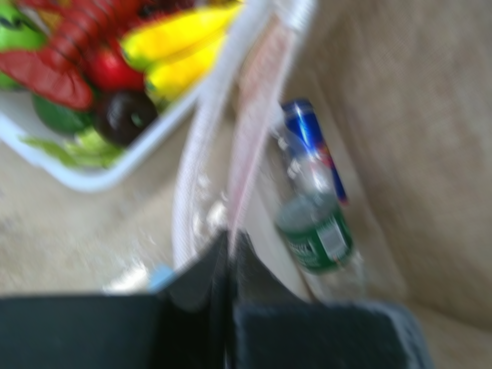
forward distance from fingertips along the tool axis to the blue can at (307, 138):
182 mm.
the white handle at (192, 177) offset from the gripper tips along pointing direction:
22 mm.
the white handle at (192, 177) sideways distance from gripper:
Left: 20 mm.
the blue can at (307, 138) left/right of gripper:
Right.
